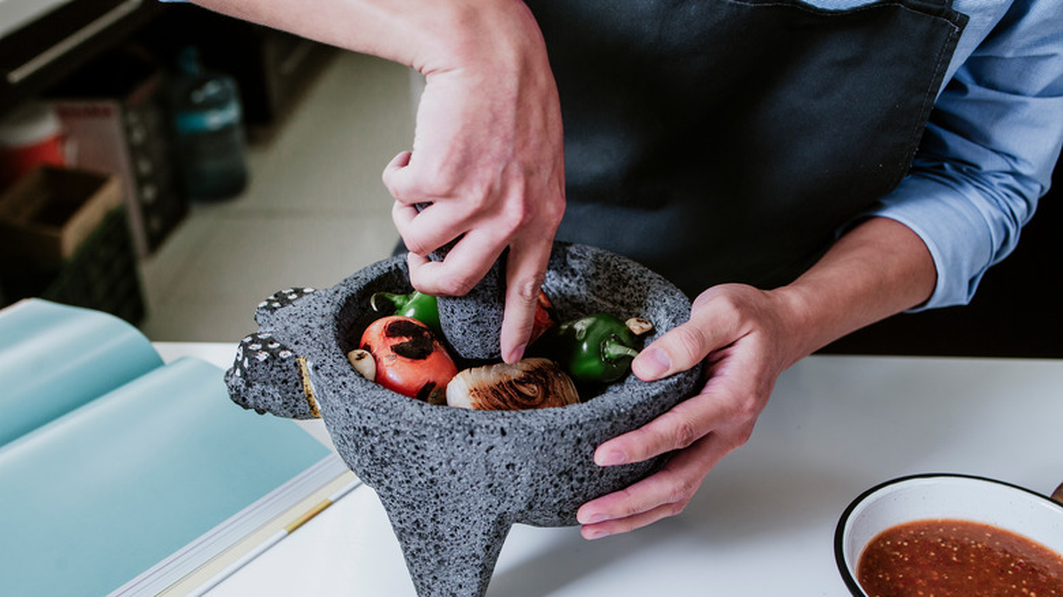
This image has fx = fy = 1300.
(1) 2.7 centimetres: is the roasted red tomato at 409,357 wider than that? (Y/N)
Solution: Y.
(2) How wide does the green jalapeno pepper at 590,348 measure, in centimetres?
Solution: 3.8
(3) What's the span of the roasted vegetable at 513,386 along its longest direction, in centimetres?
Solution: 6.9
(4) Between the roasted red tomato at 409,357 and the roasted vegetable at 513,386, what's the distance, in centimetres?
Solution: 5.9
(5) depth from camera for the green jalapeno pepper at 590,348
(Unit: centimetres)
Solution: 74.0
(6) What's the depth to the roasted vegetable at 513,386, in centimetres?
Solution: 71.7
